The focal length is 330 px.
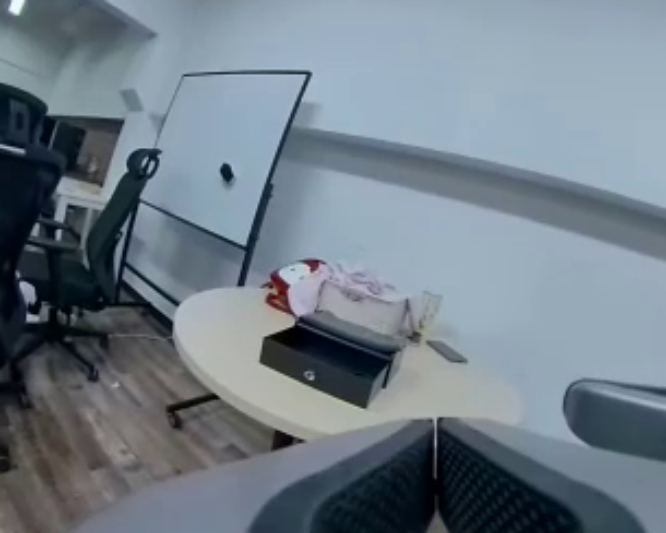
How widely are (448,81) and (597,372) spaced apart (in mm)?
1351

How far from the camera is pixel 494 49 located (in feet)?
3.655

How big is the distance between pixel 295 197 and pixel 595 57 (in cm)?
156.1

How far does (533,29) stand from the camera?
1.019 m

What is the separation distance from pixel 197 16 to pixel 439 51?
2366 millimetres

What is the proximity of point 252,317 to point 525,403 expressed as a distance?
105.3cm

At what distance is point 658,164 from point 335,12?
1805 millimetres

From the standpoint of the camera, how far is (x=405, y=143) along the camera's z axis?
1315mm

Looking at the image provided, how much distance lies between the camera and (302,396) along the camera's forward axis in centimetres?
58.1

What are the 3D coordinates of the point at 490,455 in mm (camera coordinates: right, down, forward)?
(41, 54, 78)

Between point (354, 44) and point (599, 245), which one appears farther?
point (354, 44)

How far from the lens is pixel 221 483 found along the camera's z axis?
76 millimetres

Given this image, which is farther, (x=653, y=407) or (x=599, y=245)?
(x=599, y=245)

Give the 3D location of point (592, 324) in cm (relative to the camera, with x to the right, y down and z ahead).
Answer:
(95.1, 23.5, 97.0)

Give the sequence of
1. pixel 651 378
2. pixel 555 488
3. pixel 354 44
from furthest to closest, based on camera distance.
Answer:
pixel 354 44, pixel 651 378, pixel 555 488

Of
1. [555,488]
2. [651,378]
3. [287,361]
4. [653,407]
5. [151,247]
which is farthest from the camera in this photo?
[151,247]

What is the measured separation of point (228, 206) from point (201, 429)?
1039 mm

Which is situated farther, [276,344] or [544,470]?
[276,344]

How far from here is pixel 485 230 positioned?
1.220 metres

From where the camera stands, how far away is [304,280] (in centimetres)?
103.8

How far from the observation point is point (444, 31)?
124.5 centimetres

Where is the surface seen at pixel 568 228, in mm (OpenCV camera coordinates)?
(889, -144, 1034)

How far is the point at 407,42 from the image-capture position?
1344mm
